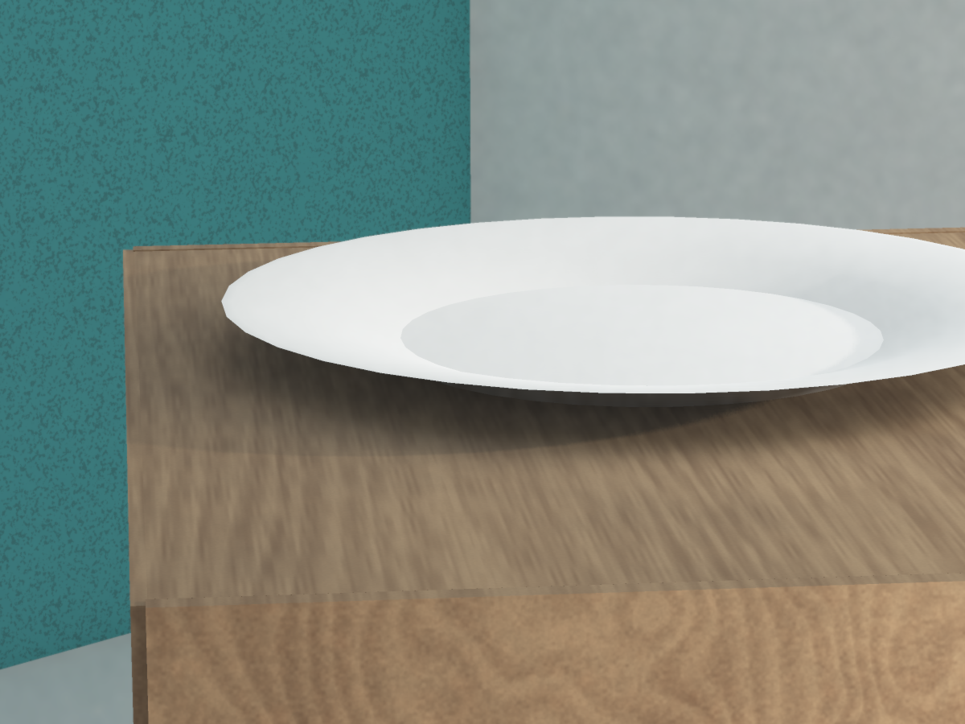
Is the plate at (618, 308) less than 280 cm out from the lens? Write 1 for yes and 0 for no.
1
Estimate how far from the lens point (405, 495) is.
92.1 cm
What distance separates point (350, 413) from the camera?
100.6 cm
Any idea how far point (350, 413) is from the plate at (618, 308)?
14.3 cm
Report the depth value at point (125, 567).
475.6 cm
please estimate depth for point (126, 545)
475.1 cm
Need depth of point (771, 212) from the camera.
472.4 cm
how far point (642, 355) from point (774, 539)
18.5 cm
